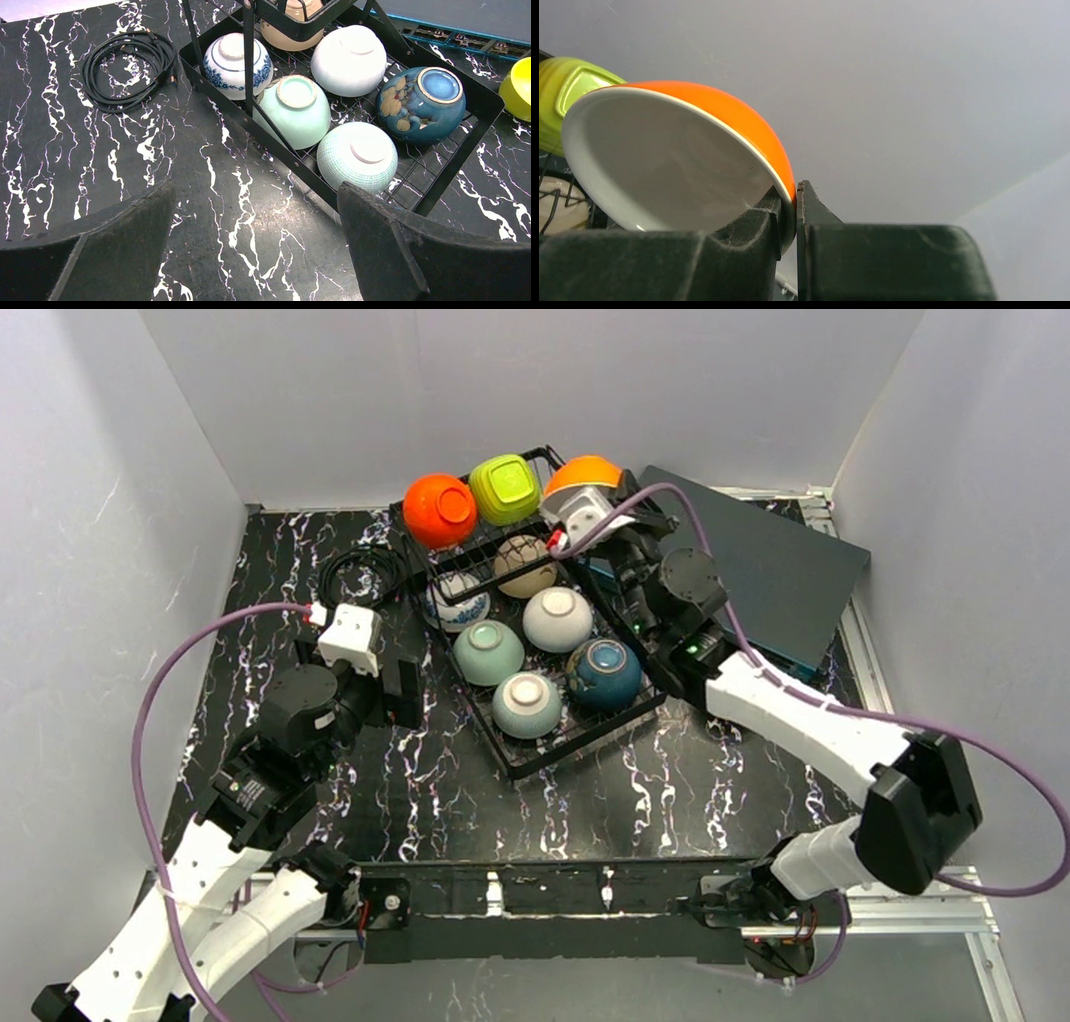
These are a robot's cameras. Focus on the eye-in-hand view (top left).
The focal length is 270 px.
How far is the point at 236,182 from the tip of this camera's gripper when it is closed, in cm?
25.8

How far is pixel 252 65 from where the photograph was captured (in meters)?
0.28

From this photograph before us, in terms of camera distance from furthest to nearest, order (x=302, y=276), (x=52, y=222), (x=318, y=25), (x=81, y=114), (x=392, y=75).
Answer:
(x=392, y=75) > (x=81, y=114) > (x=52, y=222) > (x=302, y=276) > (x=318, y=25)

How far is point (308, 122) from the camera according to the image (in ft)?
1.21

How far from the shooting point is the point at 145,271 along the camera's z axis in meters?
0.11

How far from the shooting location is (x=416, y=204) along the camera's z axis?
1.245 feet

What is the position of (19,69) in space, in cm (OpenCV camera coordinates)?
(-43.2, -14.9, 47.9)

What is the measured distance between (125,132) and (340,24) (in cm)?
42.7

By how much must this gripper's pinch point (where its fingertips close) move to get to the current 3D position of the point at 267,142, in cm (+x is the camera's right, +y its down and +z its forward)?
(1.2, -3.3, 23.5)

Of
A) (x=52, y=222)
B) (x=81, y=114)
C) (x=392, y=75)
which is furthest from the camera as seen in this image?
(x=392, y=75)

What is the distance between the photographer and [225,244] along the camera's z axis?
1.215 feet

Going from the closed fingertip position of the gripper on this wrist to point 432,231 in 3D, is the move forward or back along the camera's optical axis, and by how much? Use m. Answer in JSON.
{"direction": "back", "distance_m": 0.072}

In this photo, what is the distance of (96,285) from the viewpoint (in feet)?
0.25

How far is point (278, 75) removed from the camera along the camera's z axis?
0.48m

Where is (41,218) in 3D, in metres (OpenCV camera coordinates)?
(-0.311, 0.093, 0.380)

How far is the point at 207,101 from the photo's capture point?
45.8 cm

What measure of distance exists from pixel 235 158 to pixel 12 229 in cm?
32.7

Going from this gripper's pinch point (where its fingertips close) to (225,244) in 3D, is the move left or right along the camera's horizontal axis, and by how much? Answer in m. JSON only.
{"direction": "left", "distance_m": 0.046}

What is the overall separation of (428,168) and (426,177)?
0.047ft

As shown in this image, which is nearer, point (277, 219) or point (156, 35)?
point (277, 219)

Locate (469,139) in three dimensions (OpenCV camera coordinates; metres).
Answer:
(0.314, -0.020, 0.401)

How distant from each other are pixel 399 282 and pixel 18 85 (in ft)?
2.04

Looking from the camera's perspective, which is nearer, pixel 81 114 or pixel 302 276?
pixel 302 276

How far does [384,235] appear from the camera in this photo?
0.310 ft

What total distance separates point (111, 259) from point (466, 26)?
62.3 cm

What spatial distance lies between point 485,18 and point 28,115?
81.3 cm

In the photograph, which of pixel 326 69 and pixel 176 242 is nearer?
pixel 176 242
